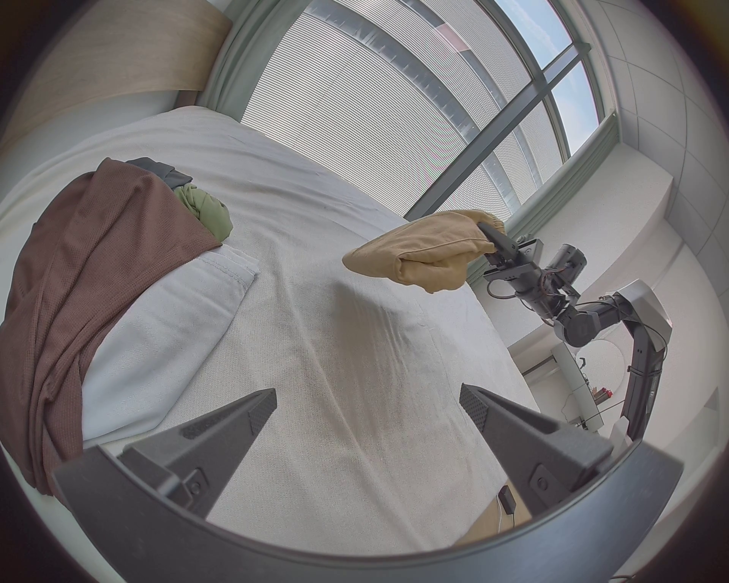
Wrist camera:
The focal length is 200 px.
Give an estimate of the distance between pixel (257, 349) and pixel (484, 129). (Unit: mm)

Approx. 1819 mm

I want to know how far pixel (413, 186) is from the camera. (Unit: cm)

Approx. 135.4 cm

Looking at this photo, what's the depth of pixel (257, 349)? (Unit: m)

Approx. 0.222 m

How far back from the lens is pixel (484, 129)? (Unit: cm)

Approx. 104.6 cm

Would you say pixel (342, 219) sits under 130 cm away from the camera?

Yes

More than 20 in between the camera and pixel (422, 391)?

No

